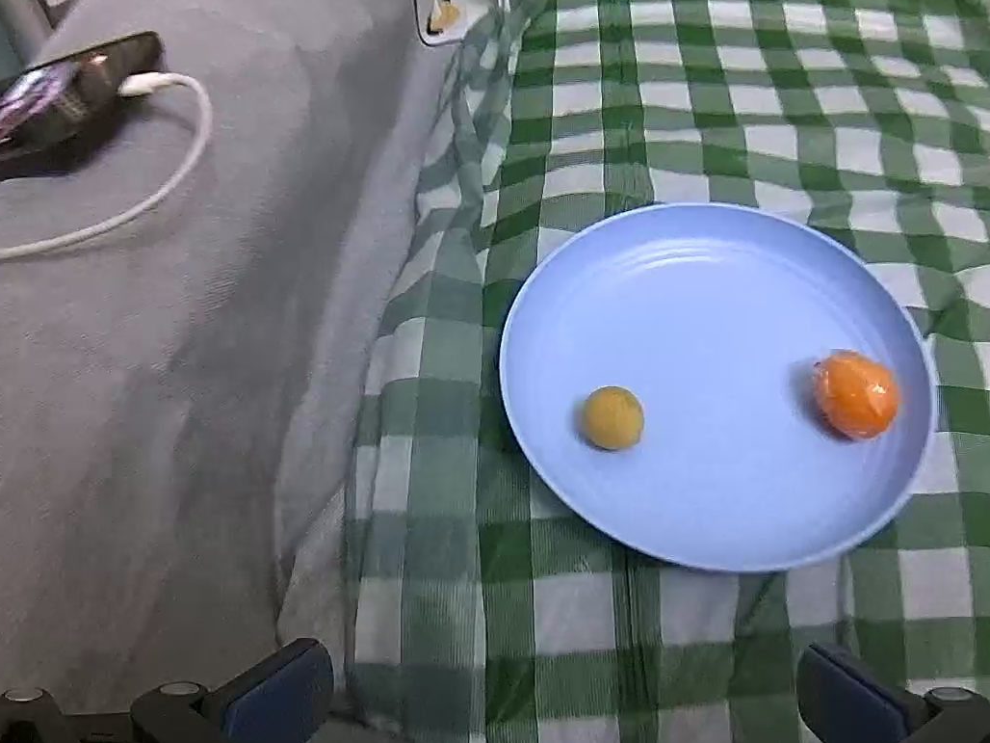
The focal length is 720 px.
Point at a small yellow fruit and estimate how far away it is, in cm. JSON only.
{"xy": [612, 416], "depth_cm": 29.7}
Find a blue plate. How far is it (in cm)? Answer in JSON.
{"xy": [687, 294], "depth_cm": 34.3}
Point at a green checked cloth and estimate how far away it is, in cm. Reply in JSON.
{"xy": [783, 24], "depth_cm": 46.0}
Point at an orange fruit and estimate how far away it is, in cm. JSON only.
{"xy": [855, 395], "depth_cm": 29.4}
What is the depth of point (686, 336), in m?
0.334
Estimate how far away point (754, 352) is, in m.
0.329
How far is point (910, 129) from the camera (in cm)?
40.1
